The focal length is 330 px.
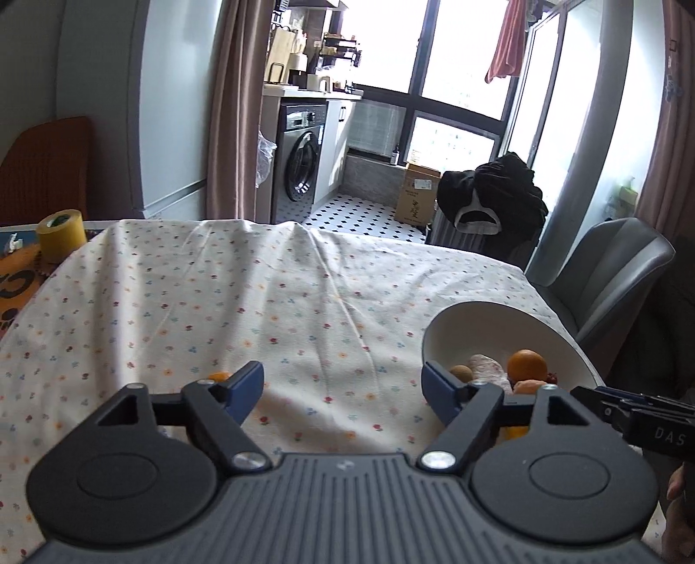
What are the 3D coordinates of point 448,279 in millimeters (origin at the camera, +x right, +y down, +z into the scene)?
(147, -15, 443)

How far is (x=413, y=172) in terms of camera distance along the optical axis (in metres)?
2.296

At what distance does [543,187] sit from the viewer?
4.645ft

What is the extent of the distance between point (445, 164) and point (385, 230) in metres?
0.909

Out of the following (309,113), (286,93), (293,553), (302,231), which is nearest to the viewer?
(293,553)

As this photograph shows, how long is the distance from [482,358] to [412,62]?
8.974 ft

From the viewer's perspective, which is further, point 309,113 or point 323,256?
point 309,113

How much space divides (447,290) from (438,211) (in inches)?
36.58

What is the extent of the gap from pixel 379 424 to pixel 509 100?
2.744 m

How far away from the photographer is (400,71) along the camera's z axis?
2.237m

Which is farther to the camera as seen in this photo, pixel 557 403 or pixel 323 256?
pixel 323 256

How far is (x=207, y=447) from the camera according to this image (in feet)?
0.225

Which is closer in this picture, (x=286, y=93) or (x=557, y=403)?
(x=557, y=403)

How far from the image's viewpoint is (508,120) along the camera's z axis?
2.106 metres

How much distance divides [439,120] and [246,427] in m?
2.766

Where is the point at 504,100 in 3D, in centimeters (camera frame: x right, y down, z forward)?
(130.8, -154.7, 207.2)

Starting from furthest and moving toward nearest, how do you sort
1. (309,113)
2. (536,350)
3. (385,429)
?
(309,113)
(536,350)
(385,429)

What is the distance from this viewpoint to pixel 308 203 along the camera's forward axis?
2.100 meters

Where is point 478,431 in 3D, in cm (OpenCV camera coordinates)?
(3.3, 3.5, 6.9)

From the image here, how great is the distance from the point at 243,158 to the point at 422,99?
188.8 centimetres

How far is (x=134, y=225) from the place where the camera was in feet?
1.384

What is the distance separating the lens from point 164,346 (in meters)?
0.259

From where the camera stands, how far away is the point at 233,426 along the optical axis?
72 mm
